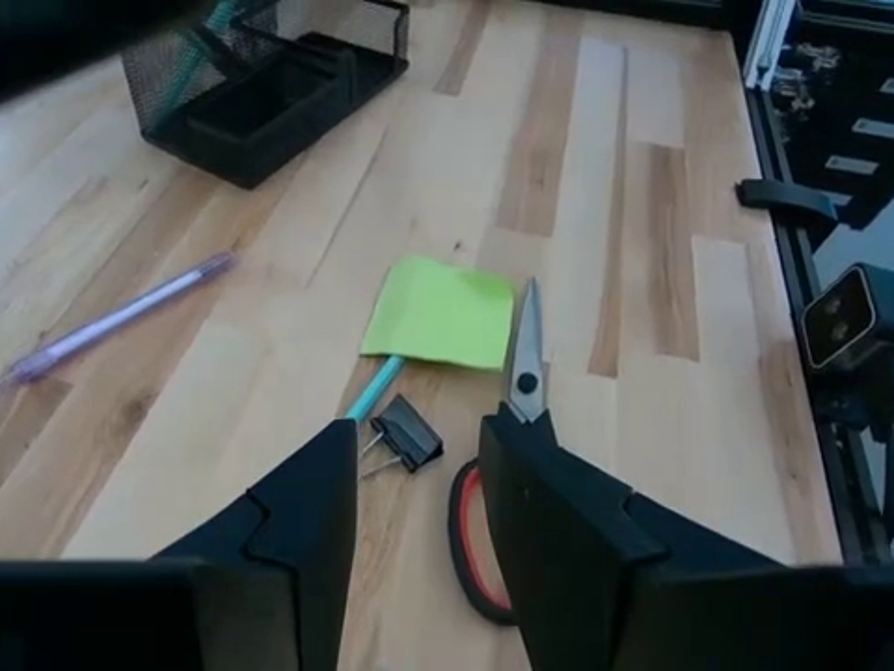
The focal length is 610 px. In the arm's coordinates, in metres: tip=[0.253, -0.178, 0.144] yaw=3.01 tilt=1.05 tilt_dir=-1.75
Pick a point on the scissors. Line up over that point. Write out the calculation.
Scissors: at (526, 383)
Spot straight below the gripper: (361, 654)
Offset right in the image ≈ 0.083 m
Offset up in the image ≈ 0.127 m
Image right, in the arm's axes = (cos(yaw), sin(yaw)) = (cos(3.01), sin(3.01)) = (-0.991, 0.131)
Image up, in the arm's axes = (-sin(yaw), cos(yaw)) = (-0.131, -0.991)
Move = offset right × image right + offset up × image up = 0.083 × (-0.991, 0.131) + 0.127 × (-0.131, -0.991) = (-0.099, -0.115) m
New position = tip + move = (0.253, -0.178) + (-0.099, -0.115) = (0.154, -0.293) m
Length of the move = √((-0.099)² + (-0.115)²) = 0.152 m
Lined up before the move (within 0.02 m)? 0.152 ≥ 0.02, so no
